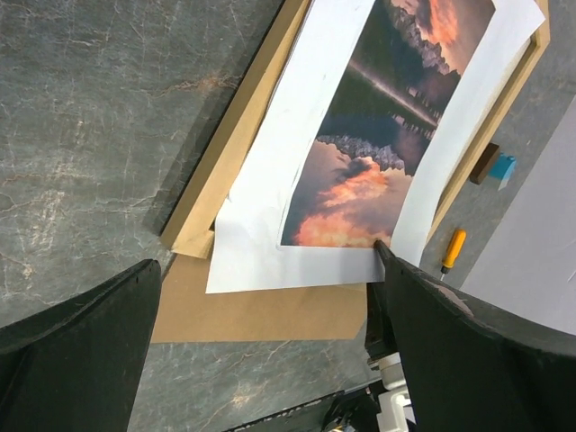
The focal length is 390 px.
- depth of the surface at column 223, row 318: 344 millimetres.
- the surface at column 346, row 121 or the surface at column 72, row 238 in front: The surface at column 72, row 238.
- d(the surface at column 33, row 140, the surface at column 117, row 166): 44 millimetres.
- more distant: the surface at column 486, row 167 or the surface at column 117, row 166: The surface at column 486, row 167.
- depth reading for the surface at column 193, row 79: 226 millimetres.
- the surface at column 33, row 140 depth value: 182 millimetres.
